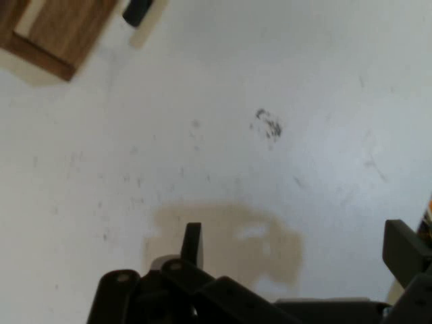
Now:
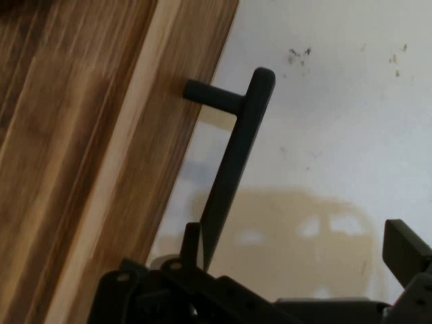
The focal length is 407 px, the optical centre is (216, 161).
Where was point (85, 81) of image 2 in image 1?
out of view
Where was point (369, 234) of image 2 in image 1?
[273, 13]
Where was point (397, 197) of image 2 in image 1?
out of view
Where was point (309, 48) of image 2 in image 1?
out of view
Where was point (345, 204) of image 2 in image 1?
out of view
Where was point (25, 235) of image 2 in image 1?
out of view
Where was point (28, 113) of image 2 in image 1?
out of view
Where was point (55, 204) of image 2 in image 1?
out of view
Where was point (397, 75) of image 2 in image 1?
out of view
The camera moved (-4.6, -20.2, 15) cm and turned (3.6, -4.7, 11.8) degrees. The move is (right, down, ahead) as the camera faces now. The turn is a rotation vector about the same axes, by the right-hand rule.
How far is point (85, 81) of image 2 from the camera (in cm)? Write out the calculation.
Same point in image 1: out of view, so can't triangulate
Depth ≈ 21.0 cm
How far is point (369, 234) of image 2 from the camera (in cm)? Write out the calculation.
Same point in image 1: (273, 13)
Lens distortion: small
With the camera's turn undone = (273, 13) rotated by (-3.6, 4.7, -11.8) degrees = (277, 28)
Parallax in y = 28 − 234 = -206 px
Pixels from centre = 28 − 161 = -133 px
Depth = (focal length × move down − pixels from centre × move ahead) ÷ parallax = (407 × (-20.2) − (-133) × 15) ÷ (-206) = (-8221.4 − (-1995)) ÷ (-206) = -6226.4 ÷ (-206) = 30.2 cm
